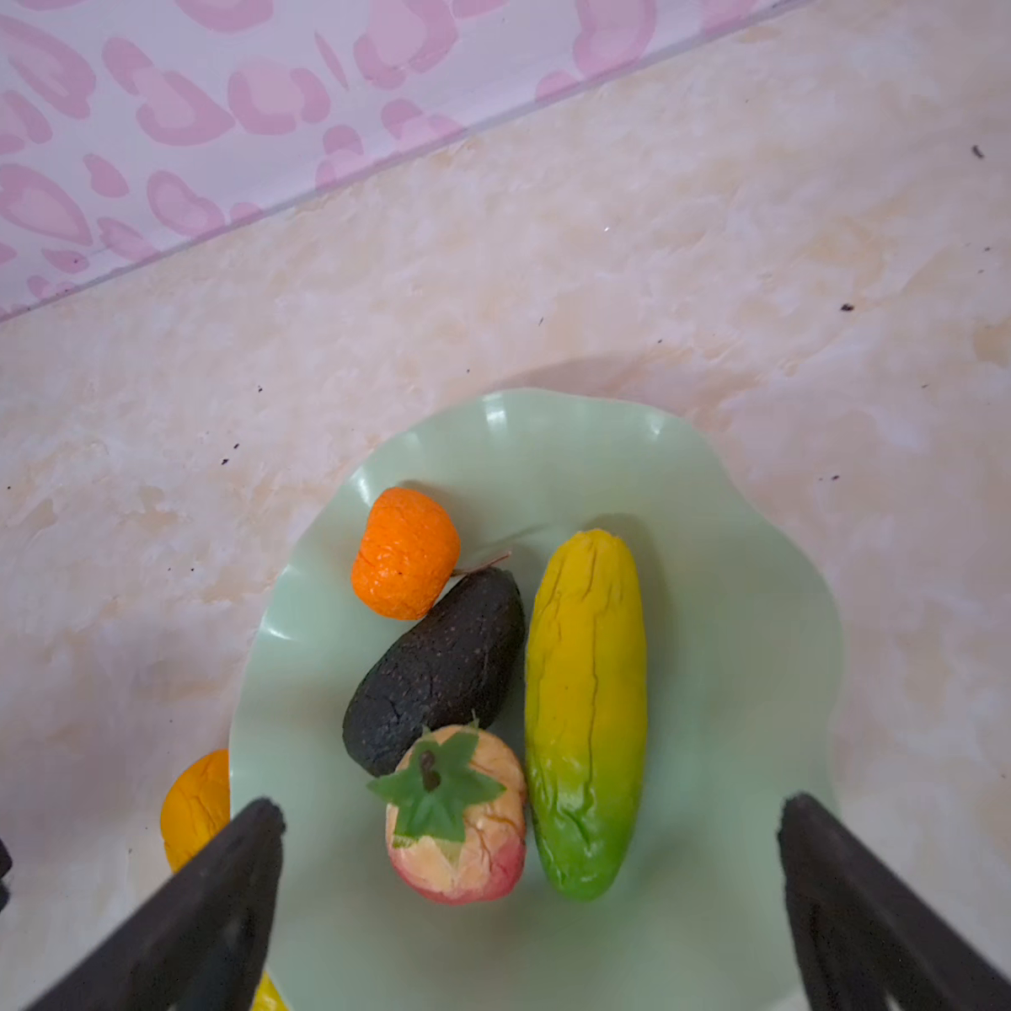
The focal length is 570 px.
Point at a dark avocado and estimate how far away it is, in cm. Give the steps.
Position in the image: (438, 671)
Edge pixels: (400, 636), (490, 723)
Apparent size = sqrt((490 - 400)^2 + (723 - 636)^2) = 125 px
Physical size: about 4.9 cm
Depth = focal length * physical size / apparent size = 570 * 4.9 / 125 = 22.3 cm
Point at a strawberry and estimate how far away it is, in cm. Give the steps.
Position in the image: (461, 822)
Edge pixels: (386, 837), (525, 797)
Apparent size = sqrt((525 - 386)^2 + (837 - 797)^2) = 145 px
Physical size: about 4.7 cm
Depth = focal length * physical size / apparent size = 570 * 4.7 / 145 = 18.5 cm
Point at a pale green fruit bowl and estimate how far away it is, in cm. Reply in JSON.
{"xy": [729, 613], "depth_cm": 20.4}
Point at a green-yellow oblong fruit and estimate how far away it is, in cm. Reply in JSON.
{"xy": [585, 708], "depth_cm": 19.6}
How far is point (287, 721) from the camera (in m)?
0.23
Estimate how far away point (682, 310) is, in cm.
29.8
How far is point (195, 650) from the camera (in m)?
0.33
